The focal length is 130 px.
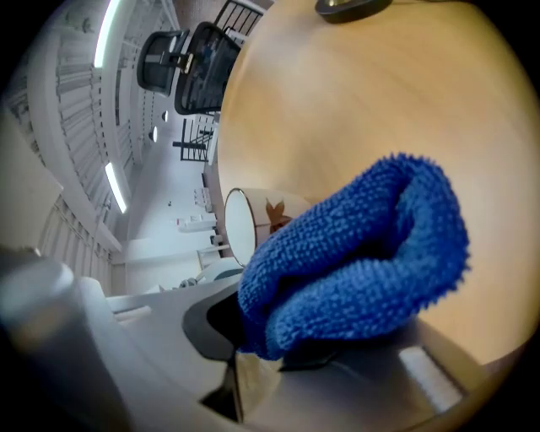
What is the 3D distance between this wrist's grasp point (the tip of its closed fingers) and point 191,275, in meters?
3.51

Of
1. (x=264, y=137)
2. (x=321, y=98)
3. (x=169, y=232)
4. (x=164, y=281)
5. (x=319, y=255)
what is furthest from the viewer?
(x=169, y=232)

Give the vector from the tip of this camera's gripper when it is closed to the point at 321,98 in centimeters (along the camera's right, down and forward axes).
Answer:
(7.3, -20.0, 1.8)

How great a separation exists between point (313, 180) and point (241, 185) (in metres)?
0.22

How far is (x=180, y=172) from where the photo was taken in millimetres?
3742

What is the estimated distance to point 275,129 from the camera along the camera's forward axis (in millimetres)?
202

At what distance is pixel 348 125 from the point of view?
0.11 metres

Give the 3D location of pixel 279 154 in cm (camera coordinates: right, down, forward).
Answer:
(1.5, -9.5, 20.1)

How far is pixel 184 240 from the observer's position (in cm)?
287.6

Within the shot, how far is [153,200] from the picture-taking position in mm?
3041

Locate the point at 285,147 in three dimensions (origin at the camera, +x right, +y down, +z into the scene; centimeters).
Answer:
(2.4, -10.3, 18.9)

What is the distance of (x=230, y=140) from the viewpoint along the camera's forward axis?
373 mm

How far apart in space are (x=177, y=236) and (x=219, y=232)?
1132 millimetres

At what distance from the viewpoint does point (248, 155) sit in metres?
0.28

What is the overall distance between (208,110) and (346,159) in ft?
2.83

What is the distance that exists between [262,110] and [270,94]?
38mm

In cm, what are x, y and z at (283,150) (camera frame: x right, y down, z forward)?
(2.2, -9.9, 19.2)

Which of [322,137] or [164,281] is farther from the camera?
[164,281]

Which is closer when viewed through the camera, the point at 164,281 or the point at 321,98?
the point at 321,98

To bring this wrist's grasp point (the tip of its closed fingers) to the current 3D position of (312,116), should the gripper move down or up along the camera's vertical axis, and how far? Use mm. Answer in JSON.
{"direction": "up", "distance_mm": 180}

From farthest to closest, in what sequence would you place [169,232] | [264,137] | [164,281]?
[169,232] → [164,281] → [264,137]

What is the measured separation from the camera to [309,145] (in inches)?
6.05

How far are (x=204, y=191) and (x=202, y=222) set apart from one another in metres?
1.31

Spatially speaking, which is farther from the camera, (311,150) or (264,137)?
(264,137)

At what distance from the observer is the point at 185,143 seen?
287.7 cm

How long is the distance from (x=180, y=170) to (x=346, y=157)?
16.478ft

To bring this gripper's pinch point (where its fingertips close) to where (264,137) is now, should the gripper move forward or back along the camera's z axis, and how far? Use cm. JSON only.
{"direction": "forward", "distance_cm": 12.2}
